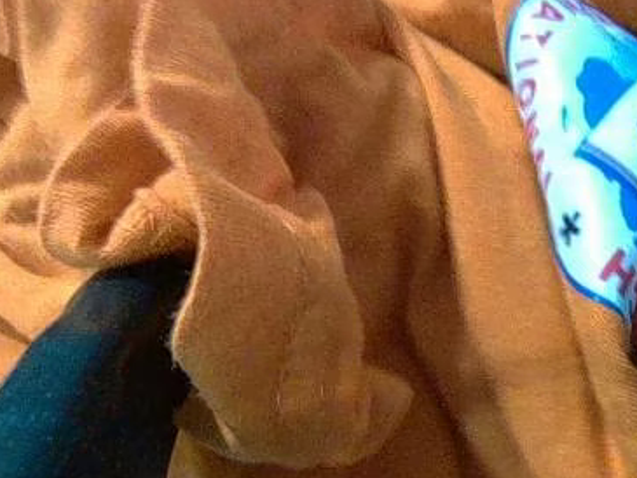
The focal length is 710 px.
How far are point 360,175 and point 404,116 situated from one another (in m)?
0.01

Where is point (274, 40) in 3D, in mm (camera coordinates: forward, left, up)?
(106, 6, 29)

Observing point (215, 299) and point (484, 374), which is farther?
point (484, 374)

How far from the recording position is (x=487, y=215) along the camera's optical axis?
0.10 m

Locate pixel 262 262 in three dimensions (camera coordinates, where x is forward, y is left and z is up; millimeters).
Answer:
(75, 6, -3)

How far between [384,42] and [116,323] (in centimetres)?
7.1

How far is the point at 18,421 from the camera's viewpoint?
0.06 m

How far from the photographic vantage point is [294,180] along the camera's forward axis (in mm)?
98

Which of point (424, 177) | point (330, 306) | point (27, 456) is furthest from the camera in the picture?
point (424, 177)

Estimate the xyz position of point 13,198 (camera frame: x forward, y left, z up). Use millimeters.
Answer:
(117, 48, 6)

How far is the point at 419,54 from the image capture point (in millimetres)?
118

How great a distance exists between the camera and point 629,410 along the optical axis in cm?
8.3

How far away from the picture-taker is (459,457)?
10.0 cm

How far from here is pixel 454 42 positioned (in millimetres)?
130

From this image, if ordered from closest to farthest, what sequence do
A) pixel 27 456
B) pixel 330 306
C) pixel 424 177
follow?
pixel 27 456 < pixel 330 306 < pixel 424 177

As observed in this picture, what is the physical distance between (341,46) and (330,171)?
24 mm

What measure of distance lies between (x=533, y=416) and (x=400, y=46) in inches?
2.56

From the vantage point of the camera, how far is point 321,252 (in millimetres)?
86

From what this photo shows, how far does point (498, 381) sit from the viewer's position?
0.09 m

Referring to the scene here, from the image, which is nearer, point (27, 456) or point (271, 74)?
point (27, 456)

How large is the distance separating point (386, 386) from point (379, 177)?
31 millimetres

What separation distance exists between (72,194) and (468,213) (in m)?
0.05

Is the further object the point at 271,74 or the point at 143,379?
the point at 271,74
